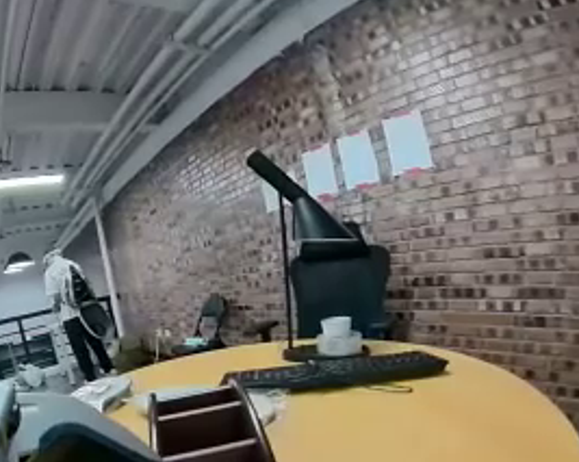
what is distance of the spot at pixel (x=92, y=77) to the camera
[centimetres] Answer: Its depth is about 276.5 cm.
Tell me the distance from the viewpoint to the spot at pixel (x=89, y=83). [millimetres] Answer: Somewhere near 2843 mm.
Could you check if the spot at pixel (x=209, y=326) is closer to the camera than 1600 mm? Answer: nope
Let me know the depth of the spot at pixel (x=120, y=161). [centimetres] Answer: About 396.2 cm from the camera.
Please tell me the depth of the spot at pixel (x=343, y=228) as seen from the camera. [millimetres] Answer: 824 mm from the camera.
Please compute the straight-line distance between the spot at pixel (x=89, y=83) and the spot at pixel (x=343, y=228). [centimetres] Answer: ~317.3 cm
